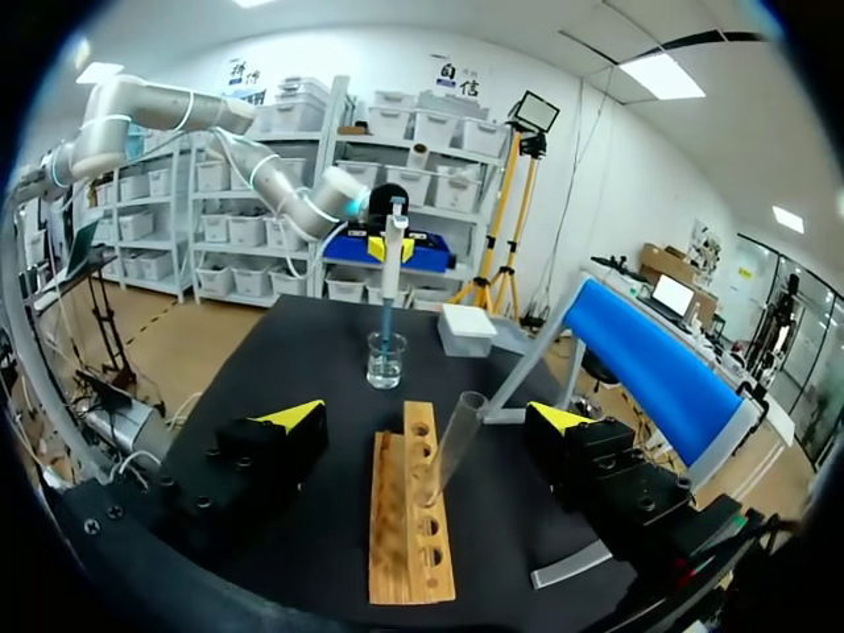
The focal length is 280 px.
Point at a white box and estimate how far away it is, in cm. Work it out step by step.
Location: (414, 181)
Endpoints: (391, 182), (428, 190)
Size in pixels = √((428 - 391)² + (190 - 182)²) = 38 px
Actual size ≈ 22.7 cm
Depth = focal length · actual size / size in pixels = 280 · 22.7 / 38 = 167.3 cm
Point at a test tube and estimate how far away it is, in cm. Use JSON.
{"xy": [467, 416], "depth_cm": 16.7}
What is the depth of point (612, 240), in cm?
243.5
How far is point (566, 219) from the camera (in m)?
2.319
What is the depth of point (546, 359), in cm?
215.4
